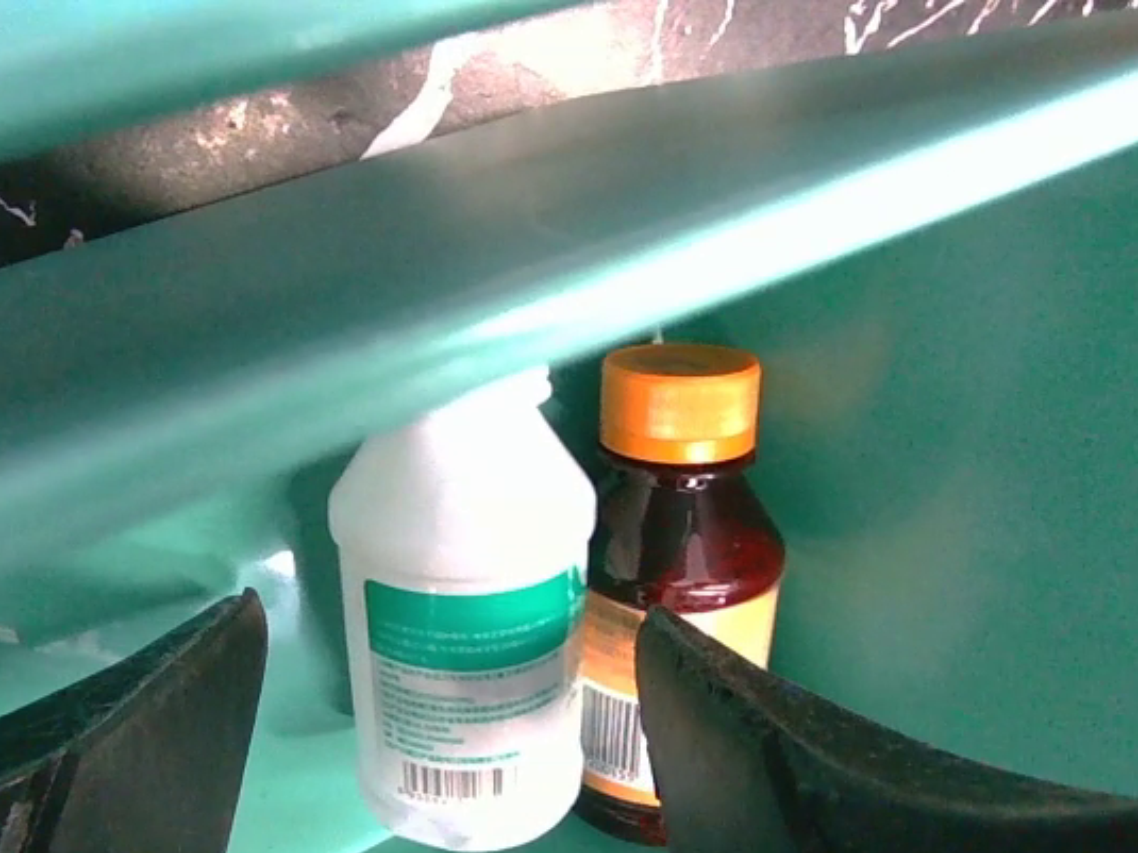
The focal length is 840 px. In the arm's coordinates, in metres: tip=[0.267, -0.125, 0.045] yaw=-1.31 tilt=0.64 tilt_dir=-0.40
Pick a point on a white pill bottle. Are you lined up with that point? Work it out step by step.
White pill bottle: pixel (462, 511)
Where the gripper would land if lowered vertically: (444, 621)
Gap right in the picture ≈ -0.003 m
Gap up in the picture ≈ 0.026 m
Picture right, in the arm's axes = (cos(yaw), sin(yaw)) = (cos(-1.31), sin(-1.31)) = (0.258, -0.966)
Picture up, in the arm's axes = (-sin(yaw), cos(yaw)) = (0.966, 0.258)
Move = gap right * picture right + gap up * picture up = -0.003 * (0.258, -0.966) + 0.026 * (0.966, 0.258) = (0.024, 0.010) m
Target = tip + move = (0.267, -0.125) + (0.024, 0.010) = (0.291, -0.115) m
Length of the move = sqrt(0.024^2 + 0.010^2) = 0.026 m
Lined up (within 0.02 m)? 0.026 >= 0.02, so no
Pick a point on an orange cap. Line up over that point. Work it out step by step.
Orange cap: pixel (679, 403)
Where the gripper would land if lowered vertically: (444, 621)
Gap right in the picture ≈ 0.047 m
Gap up in the picture ≈ 0.035 m
Picture right, in the arm's axes = (cos(yaw), sin(yaw)) = (cos(-1.31), sin(-1.31)) = (0.258, -0.966)
Picture up, in the arm's axes = (-sin(yaw), cos(yaw)) = (0.966, 0.258)
Move = gap right * picture right + gap up * picture up = 0.047 * (0.258, -0.966) + 0.035 * (0.966, 0.258) = (0.046, -0.036) m
Target = tip + move = (0.267, -0.125) + (0.046, -0.036) = (0.313, -0.161) m
Length of the move = sqrt(0.046^2 + (-0.036)^2) = 0.058 m
Lined up to begin with (within 0.02 m)? 0.058 >= 0.02, so no
